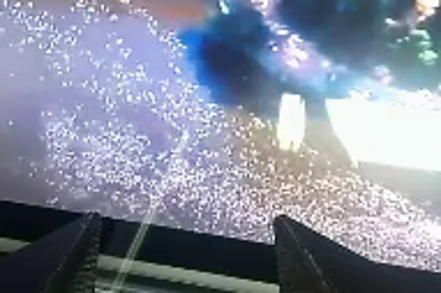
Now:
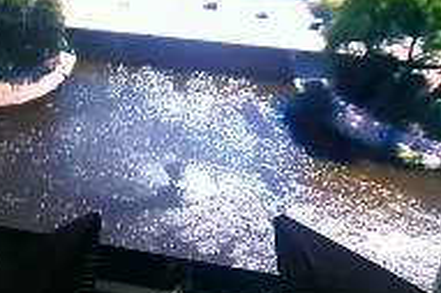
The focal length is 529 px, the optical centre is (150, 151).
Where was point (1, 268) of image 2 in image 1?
on the gripper
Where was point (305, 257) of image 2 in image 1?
on the gripper
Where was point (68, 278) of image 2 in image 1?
on the gripper
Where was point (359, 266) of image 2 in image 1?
on the gripper
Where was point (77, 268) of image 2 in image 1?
on the gripper
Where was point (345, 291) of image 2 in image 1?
on the gripper
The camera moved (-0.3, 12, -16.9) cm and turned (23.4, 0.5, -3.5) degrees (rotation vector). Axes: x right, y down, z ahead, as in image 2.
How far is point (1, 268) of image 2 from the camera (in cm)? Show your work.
Match in image 1: it moves with the camera, so can't triangulate
Depth ≈ 12.1 cm
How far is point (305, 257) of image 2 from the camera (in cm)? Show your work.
Match in image 1: it moves with the camera, so can't triangulate
Depth ≈ 13.9 cm
